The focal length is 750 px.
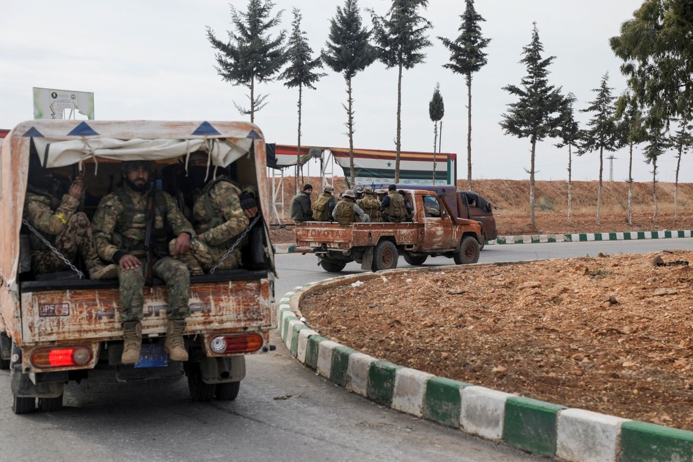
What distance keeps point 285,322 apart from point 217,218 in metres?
2.93

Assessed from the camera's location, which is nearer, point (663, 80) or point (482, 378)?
point (482, 378)

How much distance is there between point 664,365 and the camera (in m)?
5.95

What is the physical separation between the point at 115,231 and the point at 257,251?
1117mm

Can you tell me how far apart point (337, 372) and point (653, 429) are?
311 centimetres

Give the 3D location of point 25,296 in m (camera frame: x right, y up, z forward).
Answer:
(-2.14, -0.44, 4.97)

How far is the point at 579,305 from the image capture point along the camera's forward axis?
8523mm

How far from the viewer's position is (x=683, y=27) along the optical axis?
32.7 ft

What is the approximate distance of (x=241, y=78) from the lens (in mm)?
28094

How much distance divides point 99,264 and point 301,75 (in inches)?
1002

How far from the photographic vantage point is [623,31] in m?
12.5

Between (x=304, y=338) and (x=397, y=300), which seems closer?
(x=304, y=338)

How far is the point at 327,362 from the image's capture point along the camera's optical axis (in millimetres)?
6898

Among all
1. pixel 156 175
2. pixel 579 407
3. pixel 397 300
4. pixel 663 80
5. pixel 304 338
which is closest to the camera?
pixel 579 407

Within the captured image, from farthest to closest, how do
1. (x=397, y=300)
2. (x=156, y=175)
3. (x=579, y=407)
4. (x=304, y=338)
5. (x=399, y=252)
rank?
(x=399, y=252) > (x=397, y=300) > (x=304, y=338) > (x=156, y=175) > (x=579, y=407)

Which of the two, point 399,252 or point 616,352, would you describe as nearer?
point 616,352

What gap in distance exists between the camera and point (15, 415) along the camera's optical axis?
5617 mm

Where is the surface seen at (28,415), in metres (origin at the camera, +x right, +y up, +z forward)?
(-2.38, -1.39, 5.61)

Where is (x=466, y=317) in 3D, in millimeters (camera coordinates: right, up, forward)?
(1325, -947, 8211)

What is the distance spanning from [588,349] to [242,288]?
310 cm

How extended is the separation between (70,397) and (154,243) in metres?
1.61

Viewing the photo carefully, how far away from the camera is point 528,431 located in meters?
4.70

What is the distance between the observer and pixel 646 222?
3959 centimetres
